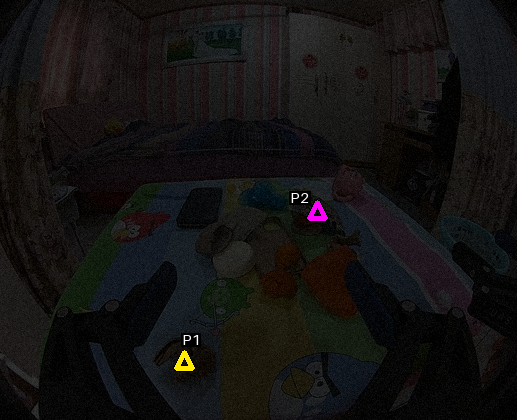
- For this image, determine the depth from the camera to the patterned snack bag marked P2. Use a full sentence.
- The patterned snack bag marked P2 has a depth from the camera of 34.2 cm.
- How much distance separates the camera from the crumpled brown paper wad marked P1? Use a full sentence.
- Seen from the camera, the crumpled brown paper wad marked P1 lies at a depth of 13.2 cm.
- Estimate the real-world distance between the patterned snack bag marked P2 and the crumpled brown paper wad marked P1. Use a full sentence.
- In the real scene, the patterned snack bag marked P2 and the crumpled brown paper wad marked P1 are separated by 29.5 cm, point to point.
